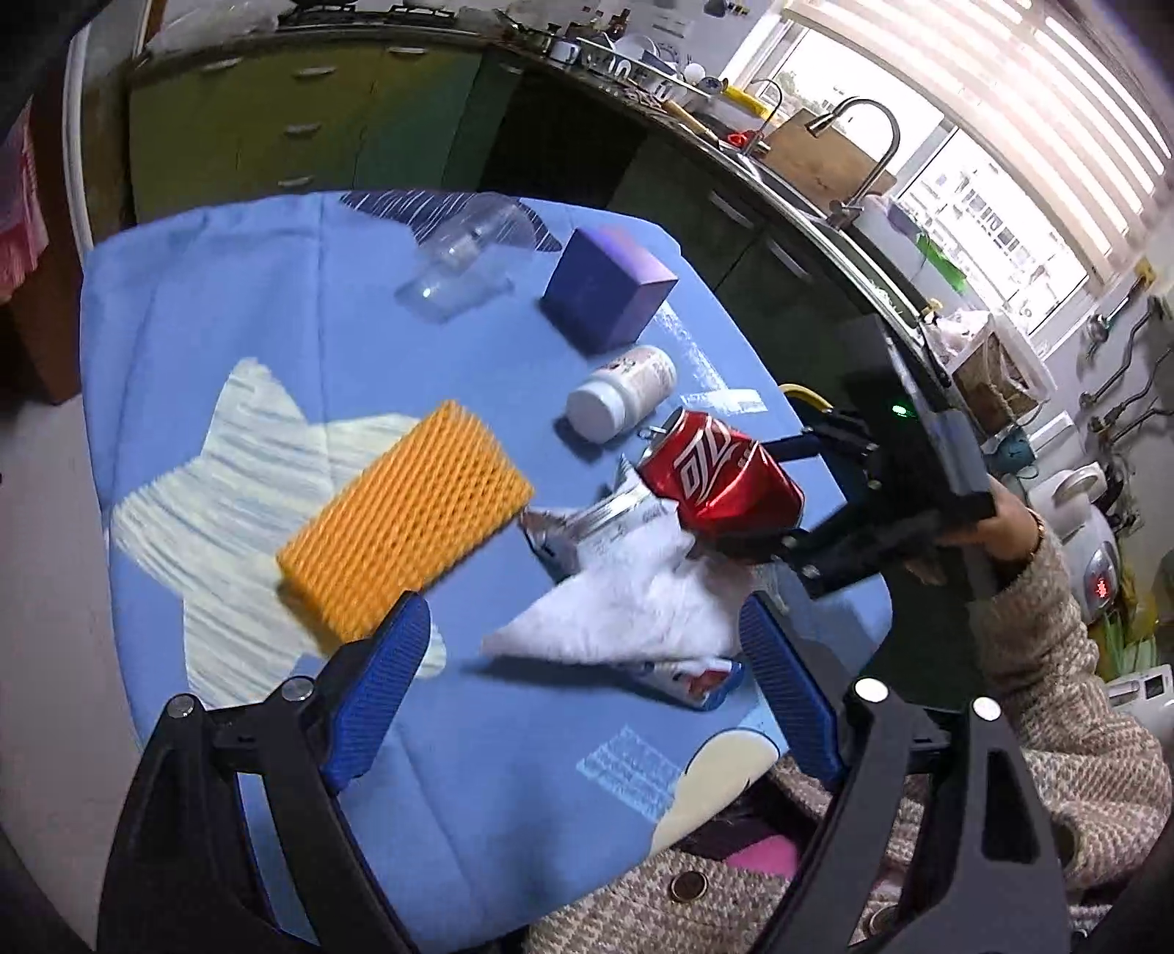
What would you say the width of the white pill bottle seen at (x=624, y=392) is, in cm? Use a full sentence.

To fit around the white pill bottle seen at (x=624, y=392), the fingers should spread 4.6 cm.

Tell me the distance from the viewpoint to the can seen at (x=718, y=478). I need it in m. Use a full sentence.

From the lens, the can seen at (x=718, y=478) is about 0.282 m away.

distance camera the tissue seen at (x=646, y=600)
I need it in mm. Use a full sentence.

The camera sees the tissue seen at (x=646, y=600) at a depth of 223 mm.

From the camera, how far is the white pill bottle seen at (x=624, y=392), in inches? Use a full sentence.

Looking through the camera, the white pill bottle seen at (x=624, y=392) is about 11.6 in away.

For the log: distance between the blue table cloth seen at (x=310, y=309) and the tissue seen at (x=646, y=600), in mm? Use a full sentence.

The blue table cloth seen at (x=310, y=309) and the tissue seen at (x=646, y=600) are 299 mm apart.

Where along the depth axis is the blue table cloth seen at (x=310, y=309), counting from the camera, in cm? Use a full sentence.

Along the camera's viewing axis, the blue table cloth seen at (x=310, y=309) is 26.8 cm out.

